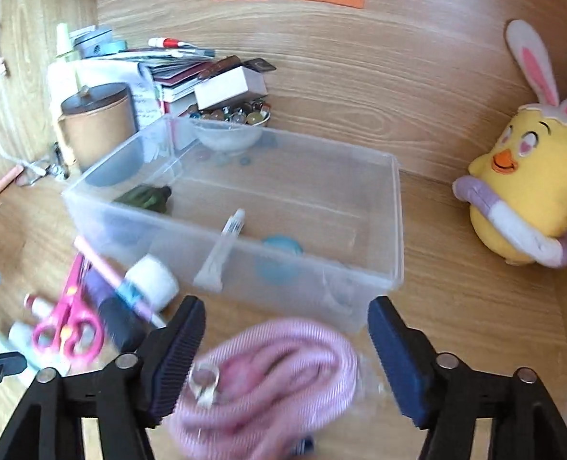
What's the camera depth reading for the spot at pixel [102, 326], in cm? No need to be exact.
Answer:
18 cm.
What's the camera's distance to the spot at pixel [84, 104], in cm? No need to be exact.
Answer:
25 cm.
What is the distance between the camera and the spot at pixel [295, 369], in cm? No need to be exact.
Answer:
16 cm.
Let me know the depth of the spot at pixel [212, 97]. Measure in cm. No need to be exact.
Answer:
34 cm.
So how far is the spot at pixel [102, 326] from the spot at pixel [212, 97], in cm? No need to be exact.
Answer:
29 cm.
Less than 9 cm between the lens and the spot at pixel [120, 385]? (yes/no)
Answer:
Yes.
